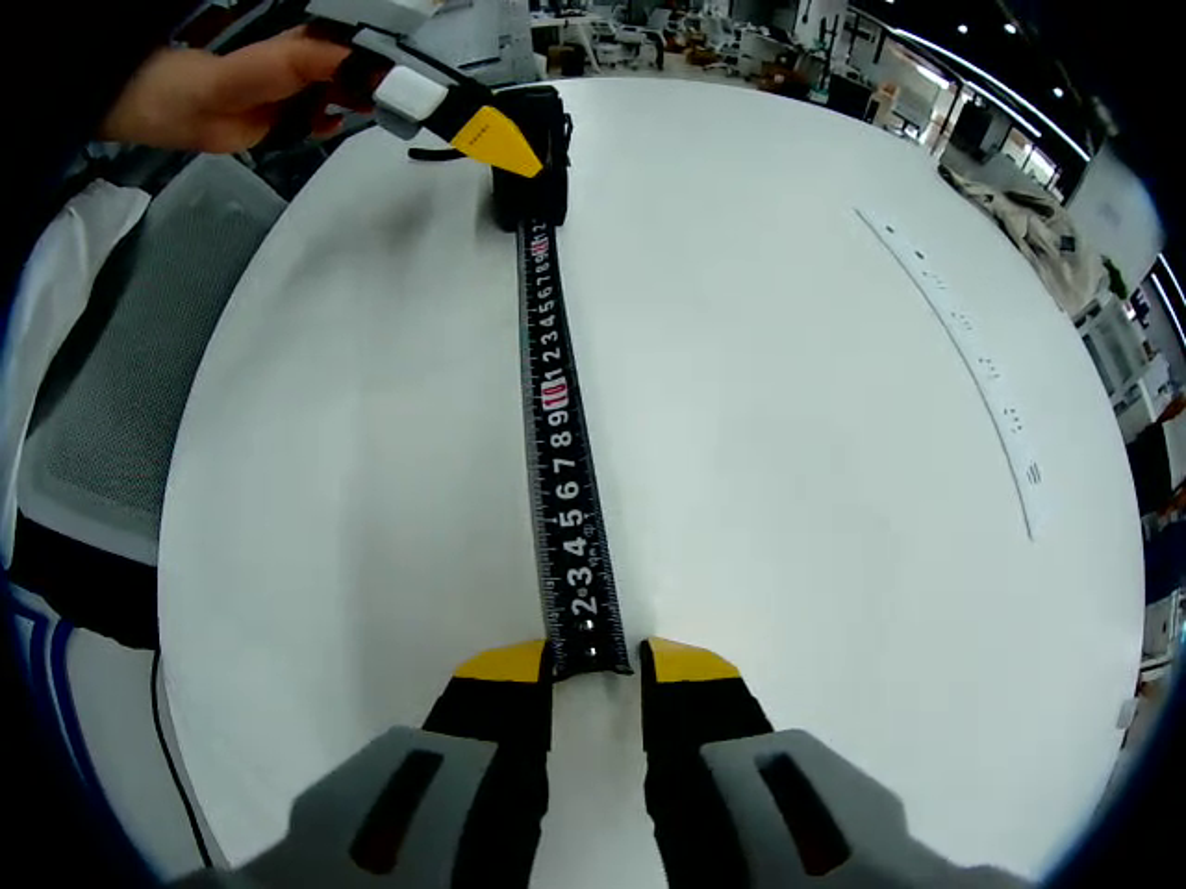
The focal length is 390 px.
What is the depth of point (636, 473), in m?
0.152
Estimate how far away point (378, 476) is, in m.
0.151
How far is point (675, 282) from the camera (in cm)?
19.1
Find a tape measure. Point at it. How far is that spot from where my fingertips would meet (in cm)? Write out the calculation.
Where the fingertips would meet: pixel (611, 637), depth: about 12.5 cm
Tape measure: pixel (579, 593), depth: about 12.0 cm
Forward = object depth - fingertip depth = 12.0 - 12.5 = -0.5 cm
Right of the fingertips: about -1.1 cm
Down from the fingertips: about -1.9 cm
Total distance = sqrt(forward^2 + right^2 + down^2) = sqrt((-0.5)^2 + (-1.1)^2 + (-1.9)^2) = 2.3 cm
